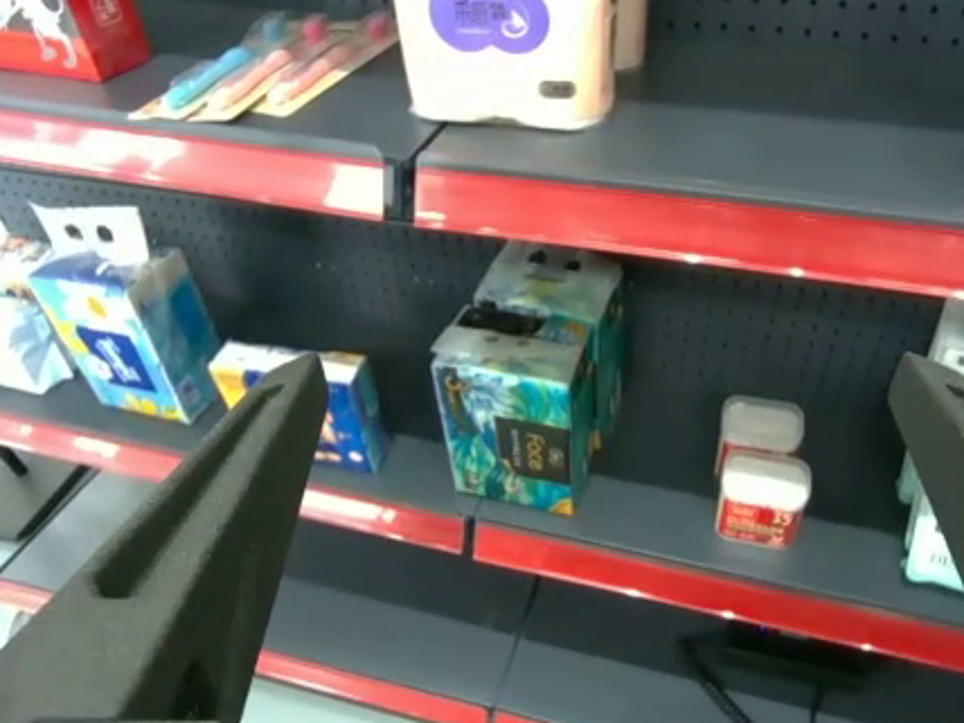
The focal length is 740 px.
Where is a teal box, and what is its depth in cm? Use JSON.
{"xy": [510, 359], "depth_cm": 65.8}
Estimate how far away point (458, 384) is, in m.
0.671
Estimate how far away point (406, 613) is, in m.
1.037
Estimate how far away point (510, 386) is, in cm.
65.7
